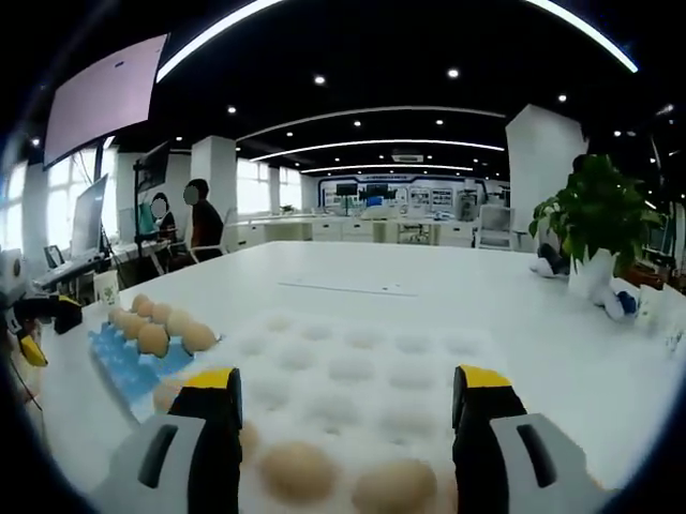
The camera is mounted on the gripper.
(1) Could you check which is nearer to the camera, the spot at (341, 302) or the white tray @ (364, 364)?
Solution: the white tray @ (364, 364)
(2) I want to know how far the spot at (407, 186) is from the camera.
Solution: 537.4 centimetres
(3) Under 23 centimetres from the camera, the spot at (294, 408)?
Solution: yes
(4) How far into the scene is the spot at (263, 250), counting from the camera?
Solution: 94.4 centimetres
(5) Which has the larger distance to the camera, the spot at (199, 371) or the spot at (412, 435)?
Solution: the spot at (199, 371)
